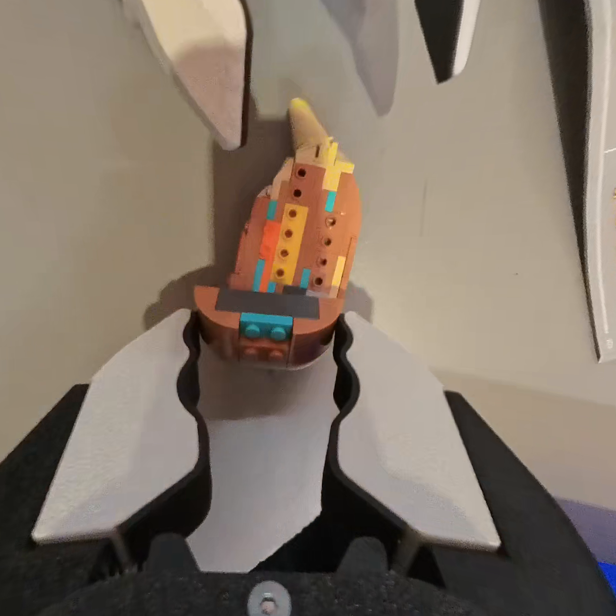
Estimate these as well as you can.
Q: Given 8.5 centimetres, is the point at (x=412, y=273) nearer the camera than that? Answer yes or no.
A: No.
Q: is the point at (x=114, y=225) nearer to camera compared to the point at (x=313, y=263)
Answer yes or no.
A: No.
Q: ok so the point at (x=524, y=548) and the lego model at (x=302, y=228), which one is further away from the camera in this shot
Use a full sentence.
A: Between the point at (x=524, y=548) and the lego model at (x=302, y=228), the greater distance from the camera belongs to the lego model at (x=302, y=228).
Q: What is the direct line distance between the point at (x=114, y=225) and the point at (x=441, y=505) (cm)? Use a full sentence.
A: The 3D distance between the point at (x=114, y=225) and the point at (x=441, y=505) comes to 18.6 centimetres.
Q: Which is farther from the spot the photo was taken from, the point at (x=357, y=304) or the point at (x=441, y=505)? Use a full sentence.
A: Comparing the point at (x=357, y=304) with the point at (x=441, y=505), the object at greater depth is the point at (x=357, y=304).
